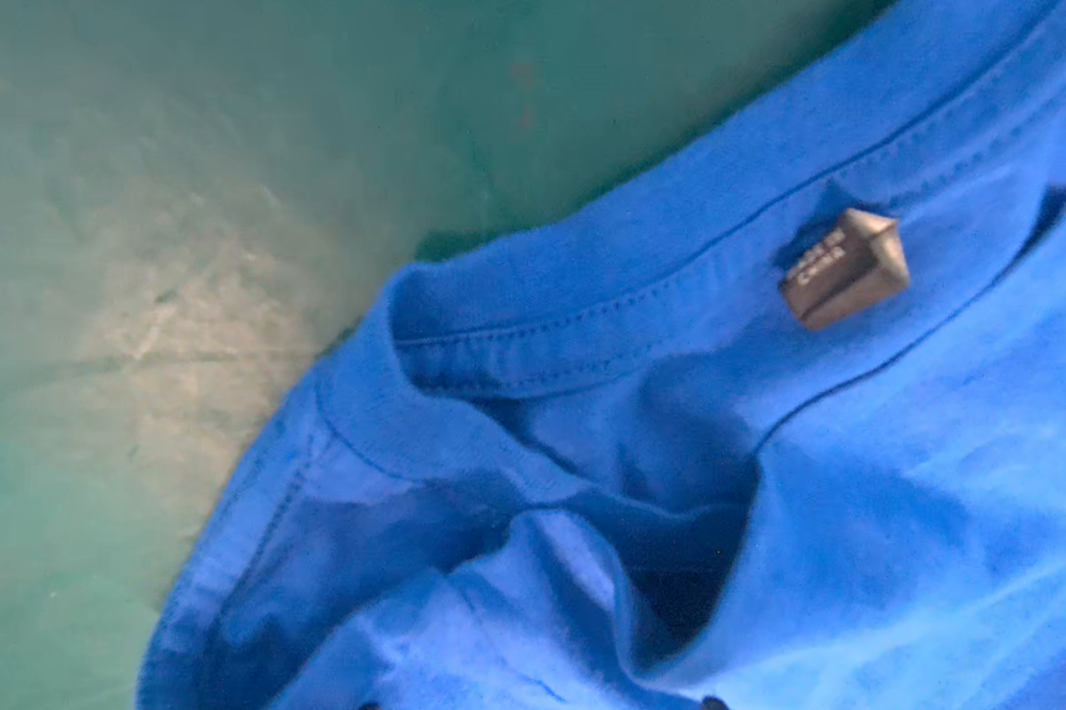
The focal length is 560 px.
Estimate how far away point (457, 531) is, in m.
0.11
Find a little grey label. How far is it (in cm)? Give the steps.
Position in the image: (847, 266)
Edge pixels: (826, 232), (865, 309)
Apparent size = √((865 − 826)² + (309 − 232)²) = 86 px
Real size ≈ 1.4 cm
Distance = focal length × real size / apparent size = 560 × 1.4 / 86 = 9.1 cm
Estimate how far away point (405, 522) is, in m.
0.11
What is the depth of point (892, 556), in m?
0.11
